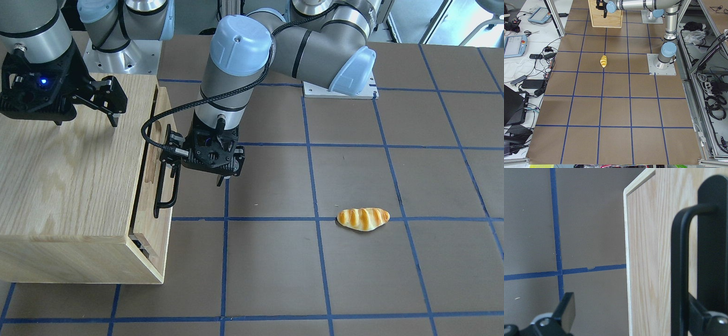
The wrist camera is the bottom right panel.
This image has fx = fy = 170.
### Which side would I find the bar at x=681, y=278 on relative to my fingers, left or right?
Right.

